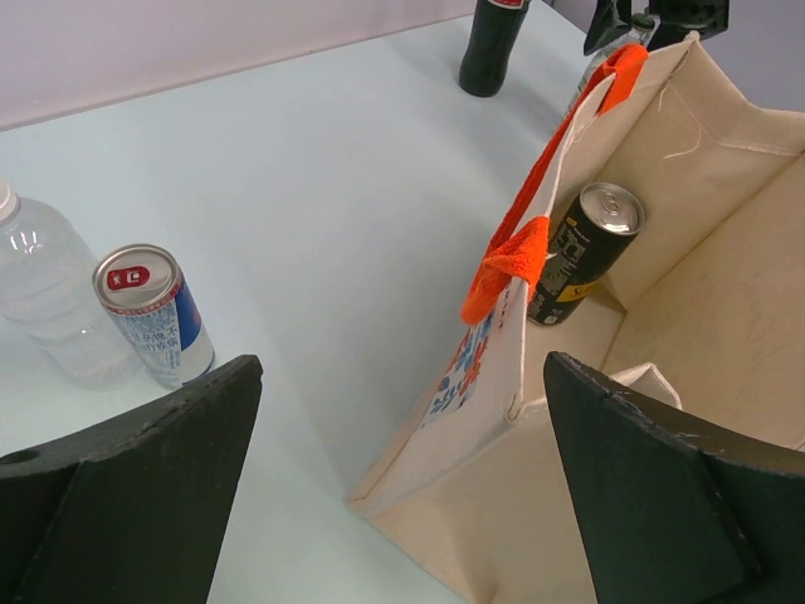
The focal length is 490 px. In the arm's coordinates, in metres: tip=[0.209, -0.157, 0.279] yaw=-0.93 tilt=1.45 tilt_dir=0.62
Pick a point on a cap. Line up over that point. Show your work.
Cap: at (9, 201)
Going straight down, the gripper lands at: (361, 518)
Offset right in the image ≈ -0.203 m
Offset up in the image ≈ 0.125 m
Image right, in the arm's axes = (cos(yaw), sin(yaw)) = (cos(-0.93), sin(-0.93)) = (0.598, -0.802)
Image up, in the arm's axes = (-sin(yaw), cos(yaw)) = (0.802, 0.598)
Move = offset right * image right + offset up * image up = -0.203 * (0.598, -0.802) + 0.125 * (0.802, 0.598) = (-0.021, 0.238) m
New position = tip + move = (0.209, -0.157) + (-0.021, 0.238) = (0.188, 0.081) m
Distance to move = sqrt((-0.021)^2 + 0.238^2) = 0.239 m
Already lined up (within 0.02 m)? 0.239 >= 0.02, so no
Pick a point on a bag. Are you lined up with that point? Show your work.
Bag: at (697, 302)
Going straight down, the gripper lands at: (361, 518)
Offset right in the image ≈ 0.253 m
Offset up in the image ≈ 0.142 m
Image right, in the arm's axes = (cos(yaw), sin(yaw)) = (cos(-0.93), sin(-0.93)) = (0.598, -0.802)
Image up, in the arm's axes = (-sin(yaw), cos(yaw)) = (0.802, 0.598)
Move = offset right * image right + offset up * image up = 0.253 * (0.598, -0.802) + 0.142 * (0.802, 0.598) = (0.265, -0.118) m
New position = tip + move = (0.209, -0.157) + (0.265, -0.118) = (0.474, -0.275) m
Distance to move = sqrt(0.265^2 + (-0.118)^2) = 0.290 m
Lined up (within 0.02 m)? 0.290 >= 0.02, so no
